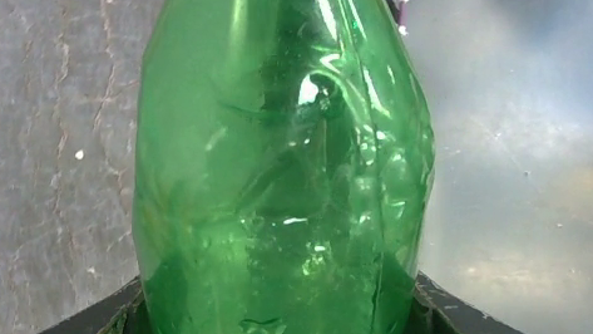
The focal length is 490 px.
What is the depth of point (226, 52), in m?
0.072
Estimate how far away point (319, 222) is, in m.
0.076
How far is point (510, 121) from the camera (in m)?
0.546
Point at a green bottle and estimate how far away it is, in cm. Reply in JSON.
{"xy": [286, 133], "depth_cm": 7.3}
